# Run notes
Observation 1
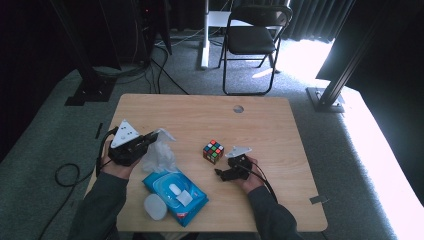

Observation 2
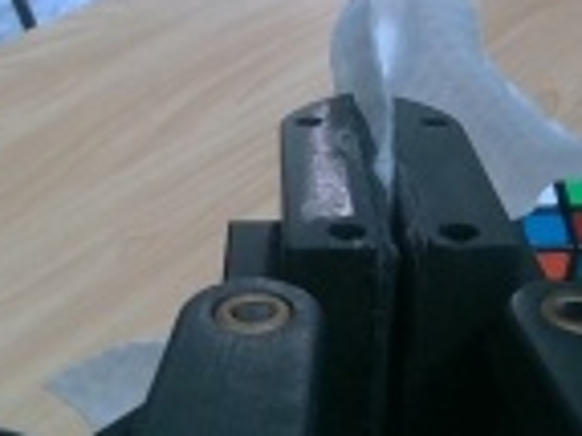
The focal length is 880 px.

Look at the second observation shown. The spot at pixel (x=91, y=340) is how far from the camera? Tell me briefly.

About 0.370 meters.

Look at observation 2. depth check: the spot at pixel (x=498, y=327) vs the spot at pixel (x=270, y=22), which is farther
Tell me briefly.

The spot at pixel (x=270, y=22) is deeper.

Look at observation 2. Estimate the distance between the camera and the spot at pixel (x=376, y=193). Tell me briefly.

Looks like 0.092 meters.

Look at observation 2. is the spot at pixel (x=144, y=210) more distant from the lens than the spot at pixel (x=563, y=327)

yes

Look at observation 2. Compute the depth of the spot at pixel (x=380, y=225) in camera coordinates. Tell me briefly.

I'd estimate 0.086 meters.

